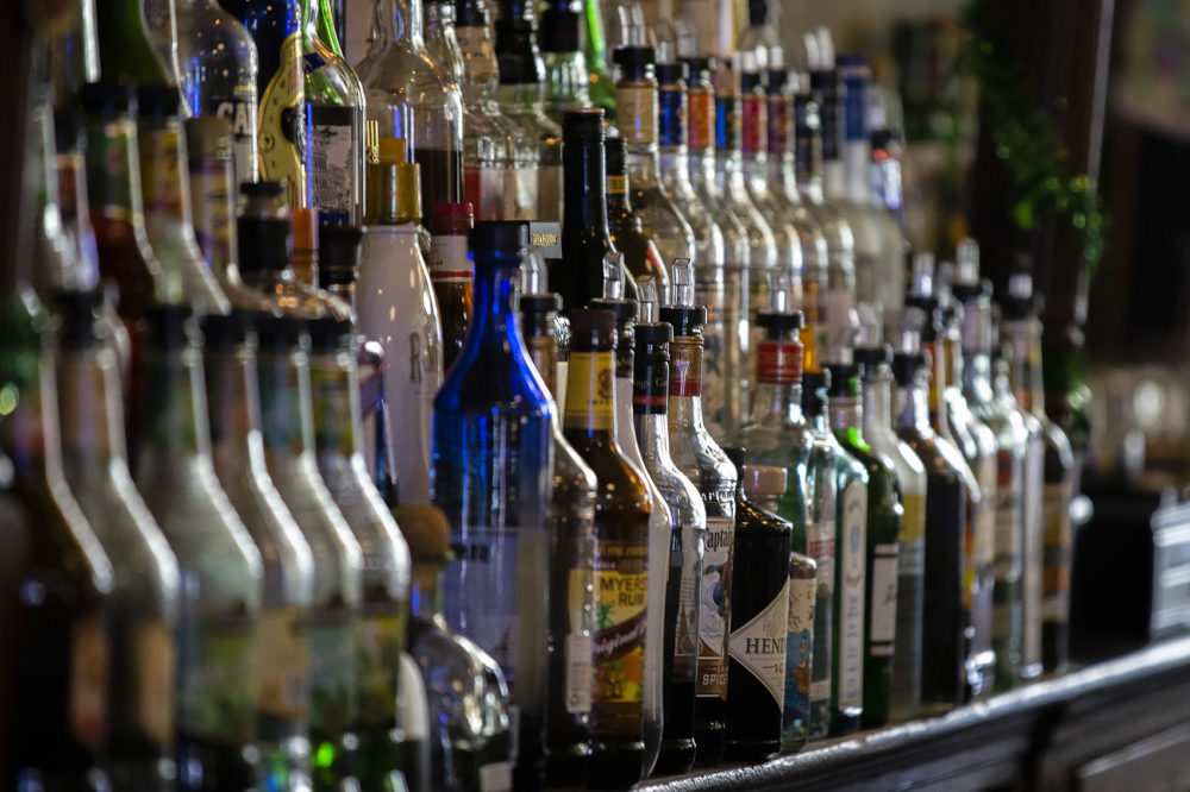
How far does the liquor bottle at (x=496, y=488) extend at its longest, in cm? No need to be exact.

Roughly 34cm at its longest.

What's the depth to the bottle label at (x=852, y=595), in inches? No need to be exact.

The camera is 82in from the bottle label at (x=852, y=595).

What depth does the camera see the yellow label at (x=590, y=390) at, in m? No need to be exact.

Looks like 1.72m.

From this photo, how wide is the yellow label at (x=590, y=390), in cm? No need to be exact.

About 3cm, judging by the image.

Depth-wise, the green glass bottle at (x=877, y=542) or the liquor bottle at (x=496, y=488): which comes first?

The liquor bottle is closer.

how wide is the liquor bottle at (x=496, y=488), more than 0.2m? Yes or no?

No

